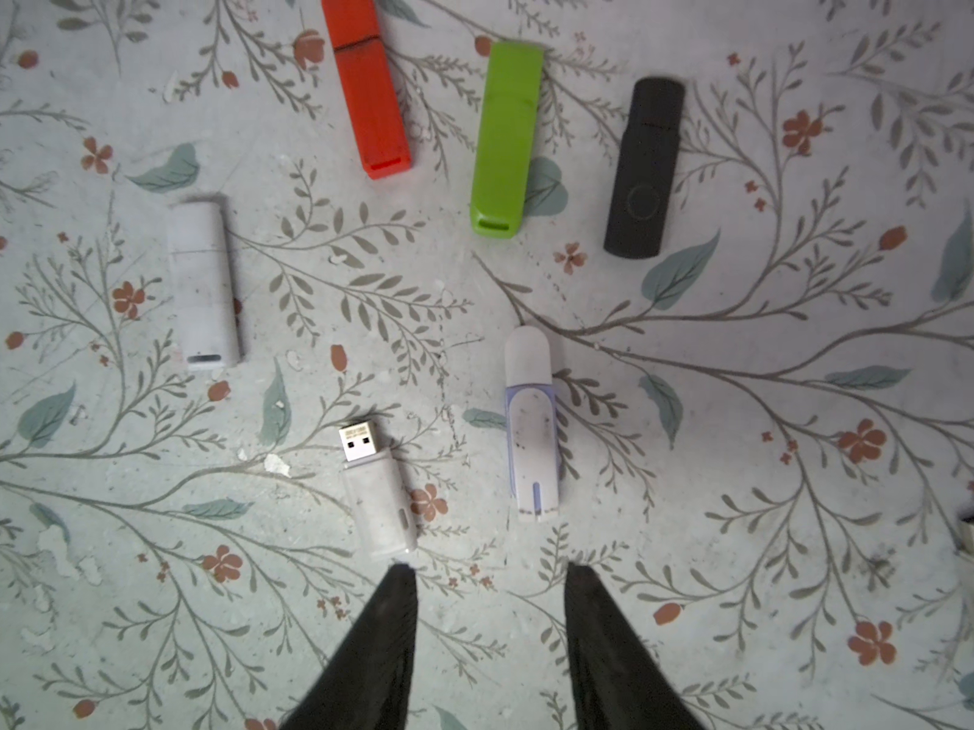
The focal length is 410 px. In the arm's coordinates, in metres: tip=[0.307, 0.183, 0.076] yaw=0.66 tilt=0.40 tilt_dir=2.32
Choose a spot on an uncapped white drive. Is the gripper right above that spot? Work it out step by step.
Uncapped white drive: at (374, 489)
Where the gripper would land: (499, 484)
Gap right in the picture ≈ -0.047 m
Gap up in the picture ≈ 0.002 m
Picture right, in the arm's axes = (cos(yaw), sin(yaw)) = (cos(0.66), sin(0.66)) = (0.790, 0.613)
Picture up, in the arm's axes = (-sin(yaw), cos(yaw)) = (-0.613, 0.790)
Move = gap right × picture right + gap up × picture up = -0.047 × (0.790, 0.613) + 0.002 × (-0.613, 0.790) = (-0.038, -0.027) m
Goal = tip + move = (0.307, 0.183) + (-0.038, -0.027) = (0.269, 0.156) m
Distance to move = √((-0.038)² + (-0.027)²) = 0.047 m
Lined up (within 0.02 m)? 0.047 ≥ 0.02, so no
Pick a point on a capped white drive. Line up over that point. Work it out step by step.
Capped white drive: at (203, 284)
Where the gripper would land: (499, 484)
Gap right in the picture ≈ -0.111 m
Gap up in the picture ≈ 0.072 m
Picture right, in the arm's axes = (cos(yaw), sin(yaw)) = (cos(0.66), sin(0.66)) = (0.790, 0.613)
Picture up, in the arm's axes = (-sin(yaw), cos(yaw)) = (-0.613, 0.790)
Move = gap right × picture right + gap up × picture up = -0.111 × (0.790, 0.613) + 0.072 × (-0.613, 0.790) = (-0.132, -0.011) m
Goal = tip + move = (0.307, 0.183) + (-0.132, -0.011) = (0.175, 0.172) m
Distance to move = √((-0.132)² + (-0.011)²) = 0.132 m
Lined up before moving (within 0.02 m)? 0.132 ≥ 0.02, so no
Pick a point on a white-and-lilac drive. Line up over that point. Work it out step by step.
White-and-lilac drive: at (533, 425)
Where the gripper would land: (499, 484)
Gap right in the picture ≈ 0.012 m
Gap up in the picture ≈ 0.026 m
Picture right, in the arm's axes = (cos(yaw), sin(yaw)) = (cos(0.66), sin(0.66)) = (0.790, 0.613)
Picture up, in the arm's axes = (-sin(yaw), cos(yaw)) = (-0.613, 0.790)
Move = gap right × picture right + gap up × picture up = 0.012 × (0.790, 0.613) + 0.026 × (-0.613, 0.790) = (-0.006, 0.028) m
Goal = tip + move = (0.307, 0.183) + (-0.006, 0.028) = (0.301, 0.211) m
Distance to move = √((-0.006)² + 0.028²) = 0.029 m
Lined up before moving (within 0.02 m)? 0.029 ≥ 0.02, so no
